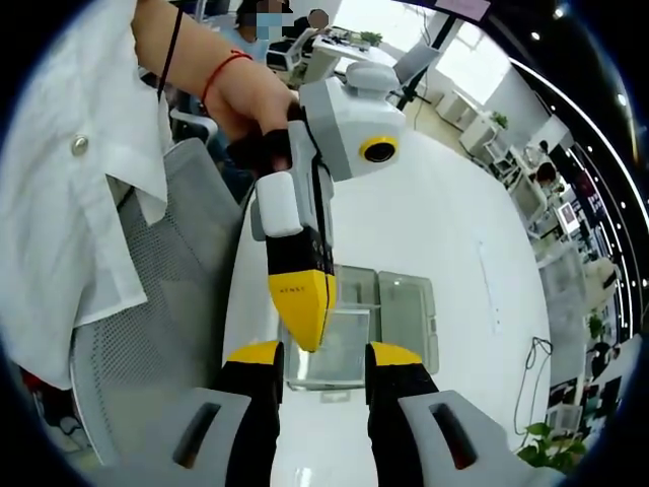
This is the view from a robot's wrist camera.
- camera depth of the point at (x=485, y=219): 578 millimeters
- depth reading for the point at (x=212, y=191): 248 millimeters
- distance from camera to the point at (x=175, y=184): 186 millimeters
- the point at (x=461, y=196) camera range: 581 millimeters
- the point at (x=443, y=376) or the point at (x=446, y=189) in front: the point at (x=443, y=376)
- the point at (x=381, y=131) camera distance: 119 millimeters
- spatial distance the point at (x=381, y=131) to the point at (x=485, y=219): 686 millimeters
